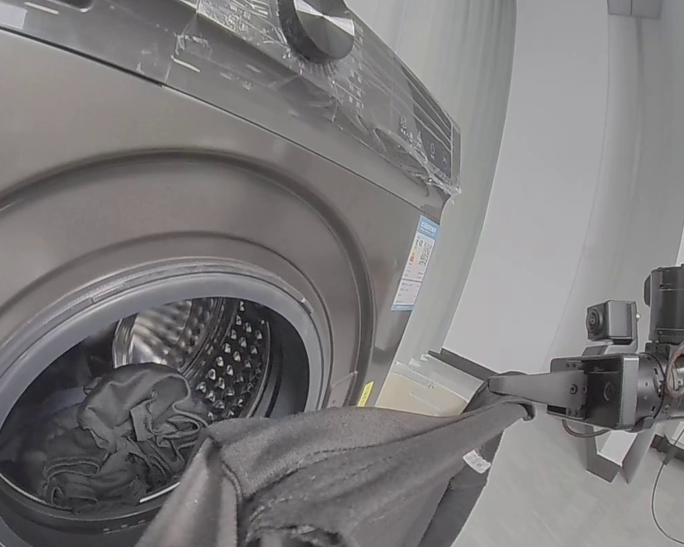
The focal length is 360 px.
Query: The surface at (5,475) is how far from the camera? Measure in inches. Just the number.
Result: 7.6
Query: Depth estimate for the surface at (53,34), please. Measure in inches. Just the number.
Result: 3.8
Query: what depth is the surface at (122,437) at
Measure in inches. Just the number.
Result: 15.0
